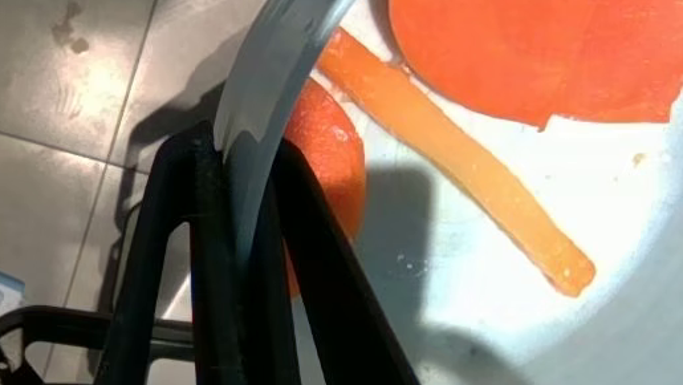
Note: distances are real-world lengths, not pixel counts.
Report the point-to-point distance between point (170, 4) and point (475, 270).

~1014 millimeters

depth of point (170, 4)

~1127 millimeters

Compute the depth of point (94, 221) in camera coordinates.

~1197 millimeters

